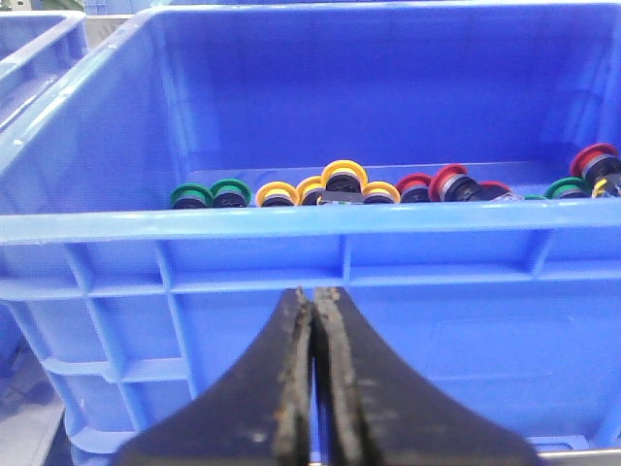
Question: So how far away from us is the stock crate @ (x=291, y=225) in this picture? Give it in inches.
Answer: 6.5 inches

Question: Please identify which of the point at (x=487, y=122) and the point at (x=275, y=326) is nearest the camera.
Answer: the point at (x=275, y=326)

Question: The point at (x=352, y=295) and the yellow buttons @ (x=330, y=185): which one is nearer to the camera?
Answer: the point at (x=352, y=295)

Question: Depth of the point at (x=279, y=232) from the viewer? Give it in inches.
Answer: 6.4 inches

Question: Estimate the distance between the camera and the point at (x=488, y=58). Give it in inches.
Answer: 17.3 inches

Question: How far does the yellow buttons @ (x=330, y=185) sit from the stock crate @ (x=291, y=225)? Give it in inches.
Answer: 9.2 inches

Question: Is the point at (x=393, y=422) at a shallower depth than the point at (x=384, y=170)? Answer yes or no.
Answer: yes

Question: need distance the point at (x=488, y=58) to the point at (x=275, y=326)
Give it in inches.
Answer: 16.4 inches

